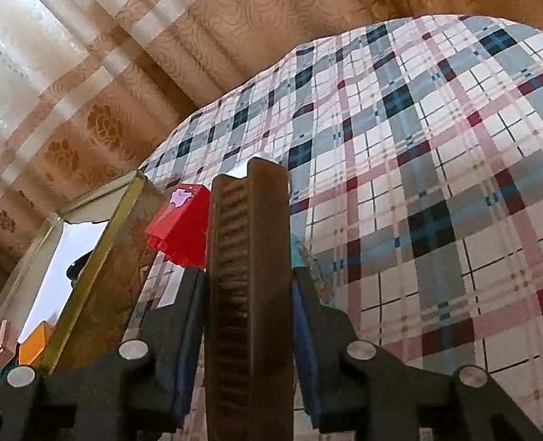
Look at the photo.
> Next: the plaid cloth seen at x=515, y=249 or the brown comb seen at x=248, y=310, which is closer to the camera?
the brown comb
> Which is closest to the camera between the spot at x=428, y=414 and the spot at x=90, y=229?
the spot at x=428, y=414
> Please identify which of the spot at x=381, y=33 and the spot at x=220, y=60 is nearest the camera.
the spot at x=381, y=33
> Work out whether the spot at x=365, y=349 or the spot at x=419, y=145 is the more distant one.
the spot at x=419, y=145
